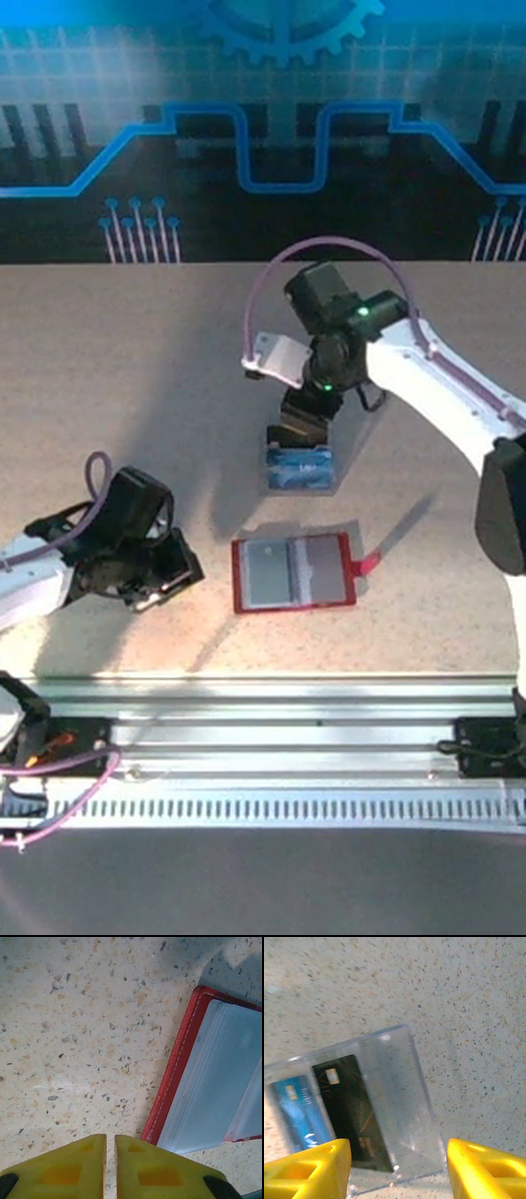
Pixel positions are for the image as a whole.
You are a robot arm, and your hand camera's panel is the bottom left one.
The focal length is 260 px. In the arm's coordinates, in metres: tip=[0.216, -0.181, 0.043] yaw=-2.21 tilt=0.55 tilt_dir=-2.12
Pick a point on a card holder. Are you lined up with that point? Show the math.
Card holder: at (233, 1074)
Where the gripper would land: (72, 1101)
Offset right in the picture ≈ 0.098 m
Offset up in the picture ≈ -0.007 m, after correcting for the viewing angle (in raw pixels, the point is above the landing spot)
Picture right, in the arm's axes = (cos(yaw), sin(yaw)) = (cos(-2.21), sin(-2.21)) = (-0.597, -0.803)
Picture up, in the arm's axes = (-sin(yaw), cos(yaw)) = (0.803, -0.597)
Move = offset right × picture right + offset up × picture up = 0.098 × (-0.597, -0.803) + (-0.007) × (0.803, -0.597) = (-0.064, -0.075) m
Target = tip + move = (0.216, -0.181) + (-0.064, -0.075) = (0.152, -0.256) m
Distance to move = √((-0.064)² + (-0.075)²) = 0.099 m
Lined up (within 0.02 m)? 0.099 ≥ 0.02, so no
